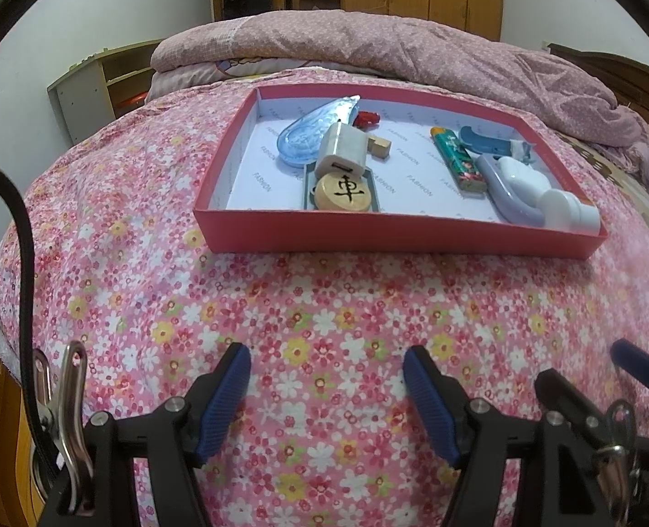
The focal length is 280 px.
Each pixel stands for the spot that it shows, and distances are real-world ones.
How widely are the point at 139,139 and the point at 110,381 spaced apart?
0.952 feet

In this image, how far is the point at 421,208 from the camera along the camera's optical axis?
0.552ft

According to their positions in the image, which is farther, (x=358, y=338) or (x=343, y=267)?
(x=343, y=267)

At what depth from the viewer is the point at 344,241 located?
0.139 metres

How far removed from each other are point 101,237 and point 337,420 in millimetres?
171

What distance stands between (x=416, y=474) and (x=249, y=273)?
4.89 inches

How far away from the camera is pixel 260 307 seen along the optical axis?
131mm

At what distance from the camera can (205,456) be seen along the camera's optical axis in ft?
0.194

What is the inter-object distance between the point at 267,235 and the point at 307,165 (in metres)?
0.066

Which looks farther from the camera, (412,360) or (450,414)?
(412,360)

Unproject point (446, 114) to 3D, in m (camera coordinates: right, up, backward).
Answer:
(0.123, 0.153, -0.235)

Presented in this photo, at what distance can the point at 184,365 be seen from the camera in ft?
0.364

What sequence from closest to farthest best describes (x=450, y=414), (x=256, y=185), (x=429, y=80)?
(x=450, y=414), (x=256, y=185), (x=429, y=80)

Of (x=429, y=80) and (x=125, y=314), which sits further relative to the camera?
(x=429, y=80)

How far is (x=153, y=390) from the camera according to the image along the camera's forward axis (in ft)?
0.335

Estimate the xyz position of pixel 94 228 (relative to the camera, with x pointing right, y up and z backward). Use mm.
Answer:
(-149, 25, -134)

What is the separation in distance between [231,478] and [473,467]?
9.2 centimetres

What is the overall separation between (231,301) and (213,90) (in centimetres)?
47.0

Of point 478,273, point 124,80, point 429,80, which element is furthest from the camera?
point 124,80

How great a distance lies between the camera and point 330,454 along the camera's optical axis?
0.092m

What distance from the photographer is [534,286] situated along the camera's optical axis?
13.7 cm

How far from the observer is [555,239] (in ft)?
0.425

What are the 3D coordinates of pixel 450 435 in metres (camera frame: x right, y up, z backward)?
(0.036, -0.048, -0.062)
